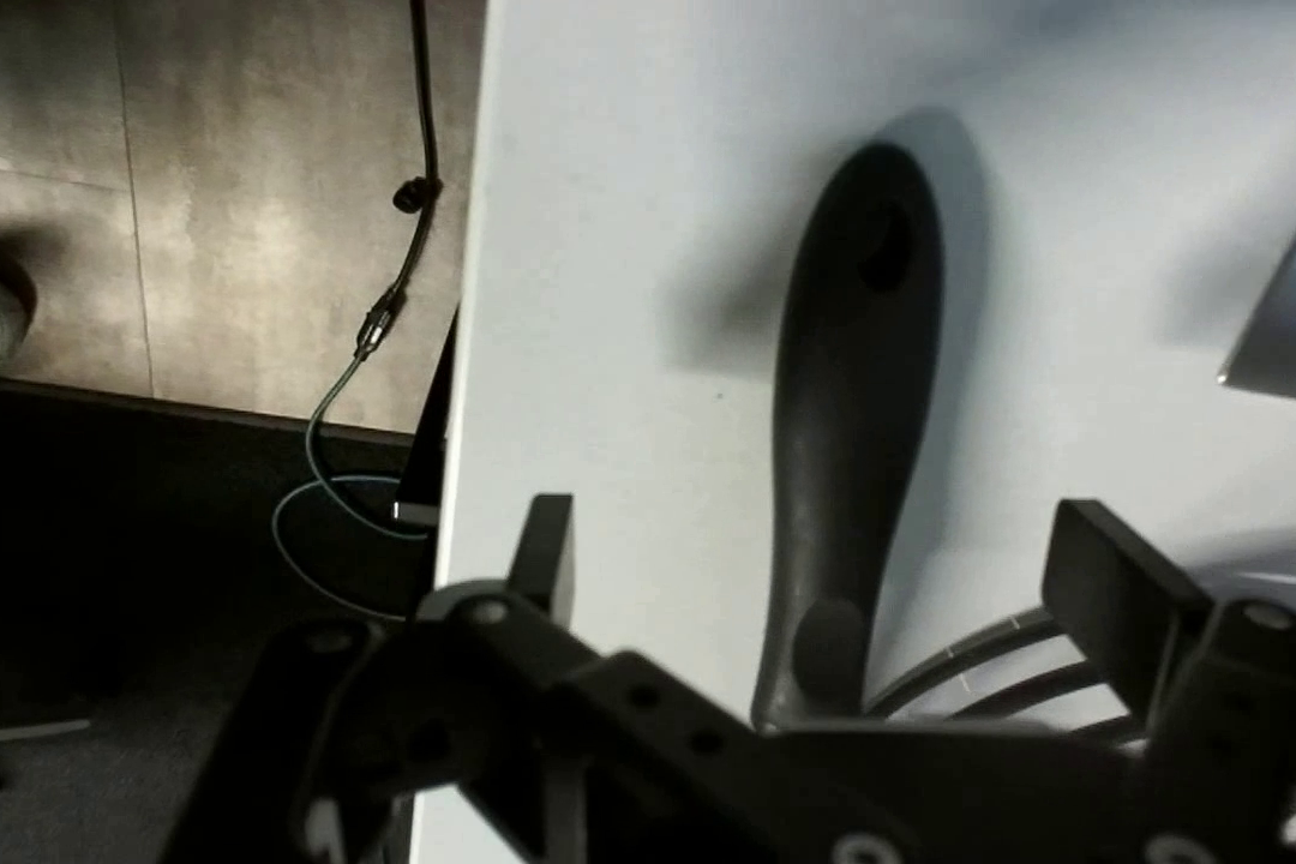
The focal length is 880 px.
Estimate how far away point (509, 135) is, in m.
0.15
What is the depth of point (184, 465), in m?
1.17
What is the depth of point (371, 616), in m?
1.32
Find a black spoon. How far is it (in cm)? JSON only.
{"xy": [858, 383], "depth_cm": 15.6}
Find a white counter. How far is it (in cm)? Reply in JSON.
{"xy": [623, 301], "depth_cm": 16.7}
